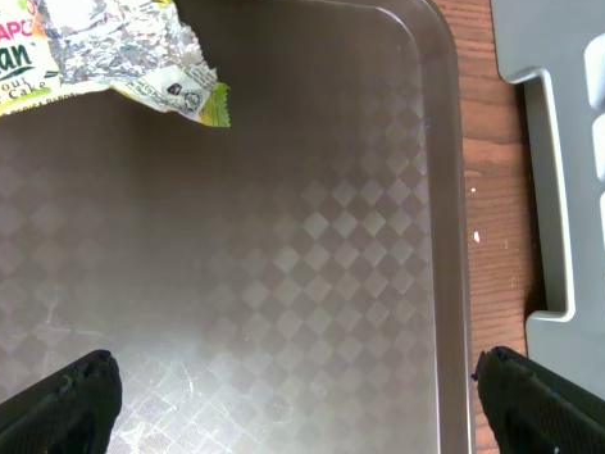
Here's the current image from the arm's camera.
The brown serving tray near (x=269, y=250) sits 13.2 centimetres from the gripper's fingertips.
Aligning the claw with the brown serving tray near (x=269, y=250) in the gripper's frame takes 1.4 centimetres left and 4.0 centimetres down.
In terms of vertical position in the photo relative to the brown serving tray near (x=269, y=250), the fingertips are further down.
